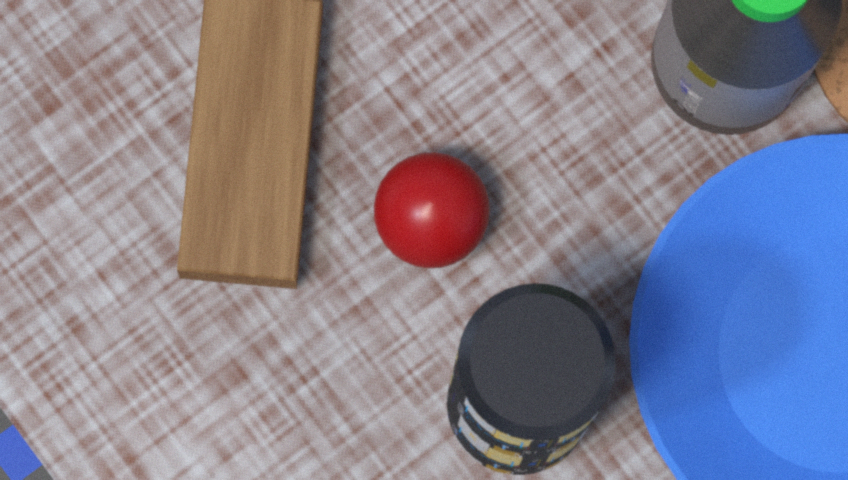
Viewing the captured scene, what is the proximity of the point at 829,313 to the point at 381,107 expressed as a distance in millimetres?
184

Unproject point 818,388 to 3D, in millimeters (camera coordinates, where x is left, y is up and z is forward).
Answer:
(-146, -55, 1307)

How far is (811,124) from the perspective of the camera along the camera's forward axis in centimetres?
132.7

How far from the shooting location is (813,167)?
4.283ft

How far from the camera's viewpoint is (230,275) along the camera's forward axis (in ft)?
4.237

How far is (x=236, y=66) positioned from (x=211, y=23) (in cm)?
1.9

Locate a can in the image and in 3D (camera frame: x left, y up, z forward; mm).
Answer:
[529, 378], at (-35, -46, 1174)

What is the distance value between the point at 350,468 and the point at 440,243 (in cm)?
9.3

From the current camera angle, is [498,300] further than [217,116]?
No

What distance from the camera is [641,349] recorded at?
1289 mm

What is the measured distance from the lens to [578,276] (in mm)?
1316

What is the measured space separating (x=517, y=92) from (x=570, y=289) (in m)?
0.077

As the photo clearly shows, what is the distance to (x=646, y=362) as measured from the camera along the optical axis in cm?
128.9

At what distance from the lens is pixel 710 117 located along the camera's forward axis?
51.17 inches

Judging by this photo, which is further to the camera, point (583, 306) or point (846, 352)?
point (846, 352)

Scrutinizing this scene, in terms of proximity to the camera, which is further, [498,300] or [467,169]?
[467,169]

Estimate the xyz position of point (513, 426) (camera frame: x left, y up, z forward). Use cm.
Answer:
(-3.0, -6.2, 117.2)

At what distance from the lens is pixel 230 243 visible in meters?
1.291

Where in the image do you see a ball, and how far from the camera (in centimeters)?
[431, 210], 127.5 centimeters
